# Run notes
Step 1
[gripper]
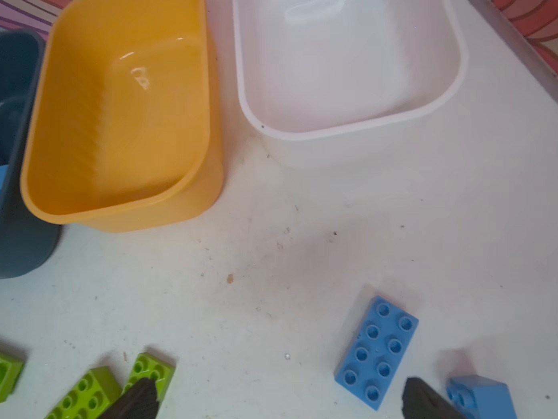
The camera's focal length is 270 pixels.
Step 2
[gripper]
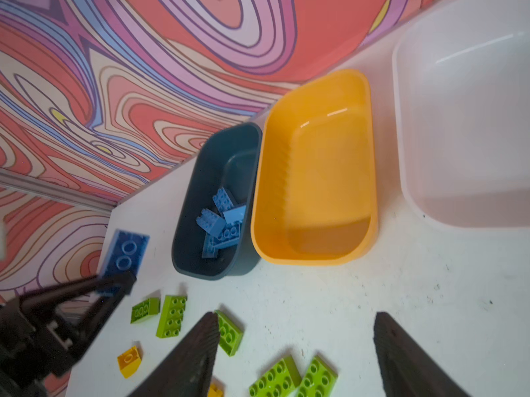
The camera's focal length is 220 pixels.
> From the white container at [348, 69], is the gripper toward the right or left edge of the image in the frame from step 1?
left
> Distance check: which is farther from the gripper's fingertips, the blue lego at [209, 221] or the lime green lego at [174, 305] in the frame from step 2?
lime green lego
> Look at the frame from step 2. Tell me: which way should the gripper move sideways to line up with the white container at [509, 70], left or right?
right
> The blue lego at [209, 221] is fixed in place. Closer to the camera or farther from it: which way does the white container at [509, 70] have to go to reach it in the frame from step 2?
farther
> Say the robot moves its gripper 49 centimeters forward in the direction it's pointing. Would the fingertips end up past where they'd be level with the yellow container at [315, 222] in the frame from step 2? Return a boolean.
true
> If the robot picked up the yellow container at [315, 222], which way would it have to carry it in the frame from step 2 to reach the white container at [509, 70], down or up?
up
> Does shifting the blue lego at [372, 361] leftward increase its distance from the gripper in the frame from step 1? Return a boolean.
false
